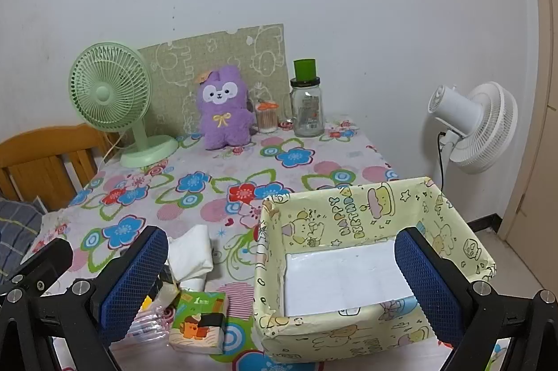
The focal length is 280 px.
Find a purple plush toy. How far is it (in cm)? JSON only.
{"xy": [227, 122], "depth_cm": 65.0}
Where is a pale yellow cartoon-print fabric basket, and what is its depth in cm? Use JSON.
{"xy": [355, 214], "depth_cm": 29.7}
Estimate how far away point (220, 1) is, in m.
0.649
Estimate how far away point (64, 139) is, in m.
0.728
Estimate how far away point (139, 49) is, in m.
0.679
